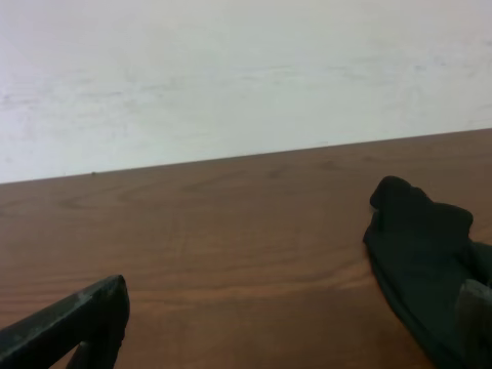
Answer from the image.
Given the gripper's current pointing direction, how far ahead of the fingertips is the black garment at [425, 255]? About 18.1cm along the axis.
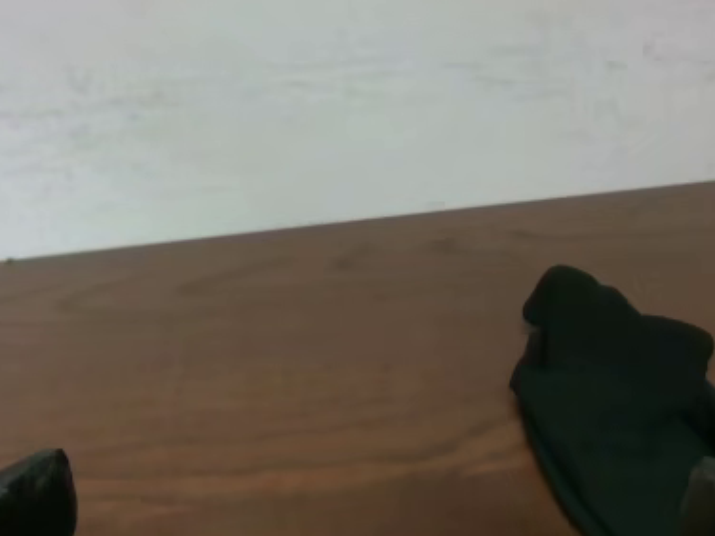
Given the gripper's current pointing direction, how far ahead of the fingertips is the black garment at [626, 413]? About 18.2cm along the axis.
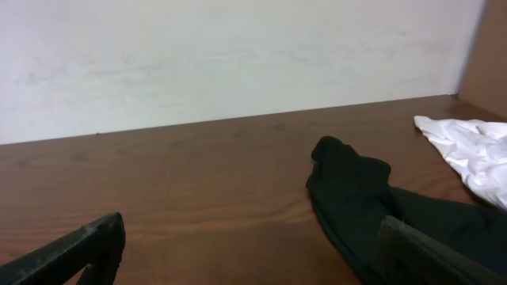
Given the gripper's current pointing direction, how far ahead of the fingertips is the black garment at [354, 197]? About 18.2cm along the axis.
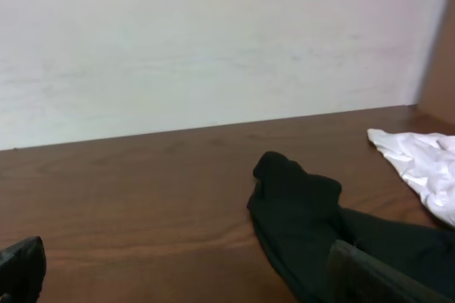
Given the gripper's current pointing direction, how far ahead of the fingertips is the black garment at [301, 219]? About 18.2cm along the axis.
